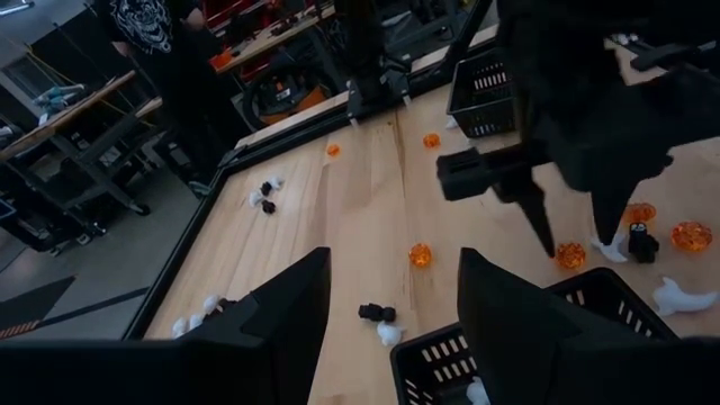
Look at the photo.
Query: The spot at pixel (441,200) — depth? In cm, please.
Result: 42.6 cm
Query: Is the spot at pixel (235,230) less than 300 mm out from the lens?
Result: nope
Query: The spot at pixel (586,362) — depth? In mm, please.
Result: 52 mm
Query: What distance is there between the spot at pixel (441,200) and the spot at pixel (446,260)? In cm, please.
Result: 9.0 cm
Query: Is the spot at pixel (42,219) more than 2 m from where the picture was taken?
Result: yep
